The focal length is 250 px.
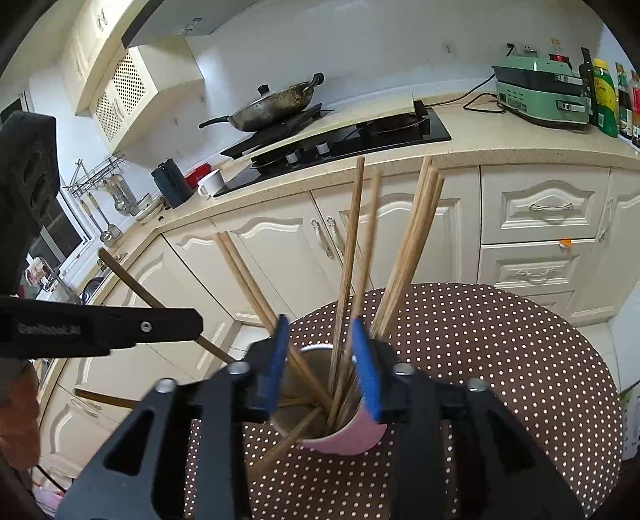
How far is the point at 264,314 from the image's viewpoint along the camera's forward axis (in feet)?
0.591

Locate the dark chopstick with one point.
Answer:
(128, 278)

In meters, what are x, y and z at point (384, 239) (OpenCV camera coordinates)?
(0.167, -0.054, 0.622)

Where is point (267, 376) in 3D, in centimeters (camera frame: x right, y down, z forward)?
(-1.8, 4.1, 8.0)

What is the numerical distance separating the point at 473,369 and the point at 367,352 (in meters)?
0.201

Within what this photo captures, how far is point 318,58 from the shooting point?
0.759 m

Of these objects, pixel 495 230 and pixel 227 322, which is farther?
pixel 227 322

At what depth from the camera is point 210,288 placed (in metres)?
1.164

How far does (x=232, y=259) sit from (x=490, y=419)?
0.598 ft

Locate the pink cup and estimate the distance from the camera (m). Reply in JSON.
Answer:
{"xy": [348, 436], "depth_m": 0.138}

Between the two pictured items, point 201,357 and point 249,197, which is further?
point 201,357

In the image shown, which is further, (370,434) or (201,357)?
(201,357)

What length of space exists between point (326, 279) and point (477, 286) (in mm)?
573

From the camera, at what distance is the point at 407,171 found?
46.5 cm

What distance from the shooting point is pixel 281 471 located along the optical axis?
0.193 m

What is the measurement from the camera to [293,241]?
2.421 ft

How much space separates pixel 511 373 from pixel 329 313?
0.839 ft

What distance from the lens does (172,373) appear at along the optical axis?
36.97 inches

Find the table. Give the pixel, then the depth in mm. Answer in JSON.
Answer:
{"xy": [500, 344], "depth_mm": 210}

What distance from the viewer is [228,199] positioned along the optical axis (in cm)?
69.9
